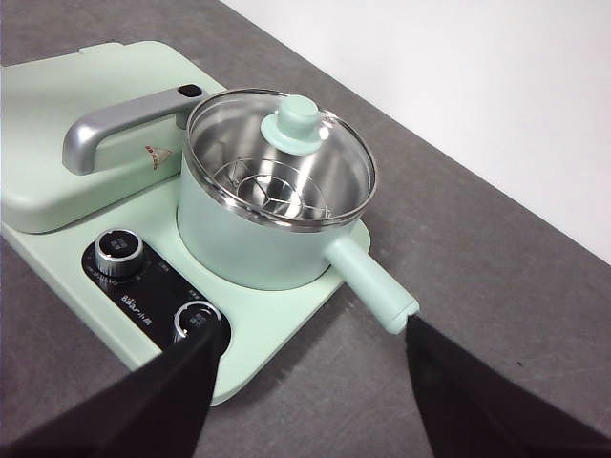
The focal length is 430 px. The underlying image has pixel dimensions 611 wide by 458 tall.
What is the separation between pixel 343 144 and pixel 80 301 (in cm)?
24.1

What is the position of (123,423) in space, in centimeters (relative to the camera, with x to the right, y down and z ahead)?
(-3.2, 3.3, 7.2)

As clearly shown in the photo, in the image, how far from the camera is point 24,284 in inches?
14.05

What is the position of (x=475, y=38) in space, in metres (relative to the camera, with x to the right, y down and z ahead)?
(0.233, -0.272, 0.621)

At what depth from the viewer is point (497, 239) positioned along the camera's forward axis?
0.61 metres

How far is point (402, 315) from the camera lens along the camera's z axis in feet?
1.01

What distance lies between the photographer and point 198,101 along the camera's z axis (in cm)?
38.6

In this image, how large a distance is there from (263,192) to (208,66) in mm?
363

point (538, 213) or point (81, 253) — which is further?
point (538, 213)

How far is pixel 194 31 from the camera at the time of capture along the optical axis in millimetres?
724

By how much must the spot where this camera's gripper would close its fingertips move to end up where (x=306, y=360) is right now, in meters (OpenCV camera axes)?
(-0.007, 0.092, 0.270)

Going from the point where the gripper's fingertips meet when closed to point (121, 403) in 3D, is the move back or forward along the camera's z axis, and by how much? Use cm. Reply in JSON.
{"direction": "back", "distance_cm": 4.5}

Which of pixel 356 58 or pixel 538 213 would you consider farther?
pixel 356 58

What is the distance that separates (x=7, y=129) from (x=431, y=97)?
57.3 centimetres

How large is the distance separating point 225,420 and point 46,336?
0.15m

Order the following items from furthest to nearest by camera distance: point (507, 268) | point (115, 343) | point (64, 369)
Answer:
point (507, 268), point (64, 369), point (115, 343)

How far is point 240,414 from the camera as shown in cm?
34.4

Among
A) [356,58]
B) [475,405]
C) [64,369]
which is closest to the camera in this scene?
[475,405]

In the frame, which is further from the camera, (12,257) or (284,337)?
(12,257)

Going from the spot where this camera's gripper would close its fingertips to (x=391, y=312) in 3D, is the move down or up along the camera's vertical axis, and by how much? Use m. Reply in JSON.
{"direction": "down", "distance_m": 0.032}

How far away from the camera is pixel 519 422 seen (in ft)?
0.23

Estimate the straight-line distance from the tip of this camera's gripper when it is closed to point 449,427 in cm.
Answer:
4.4

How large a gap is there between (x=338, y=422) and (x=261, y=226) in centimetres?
18.7

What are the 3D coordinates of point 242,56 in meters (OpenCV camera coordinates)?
(-0.119, -0.285, 0.720)

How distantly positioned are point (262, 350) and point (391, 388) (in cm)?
14.7

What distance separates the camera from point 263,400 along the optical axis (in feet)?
1.17

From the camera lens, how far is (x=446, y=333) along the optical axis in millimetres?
466
